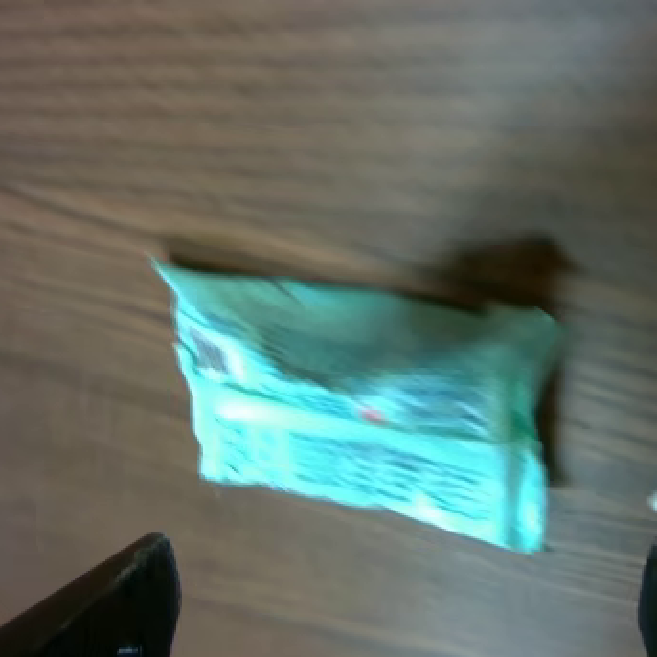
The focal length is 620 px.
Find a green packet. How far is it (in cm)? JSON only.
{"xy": [366, 385], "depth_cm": 16.5}
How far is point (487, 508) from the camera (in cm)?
16.7
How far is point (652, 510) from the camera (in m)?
0.187
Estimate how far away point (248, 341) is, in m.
0.176
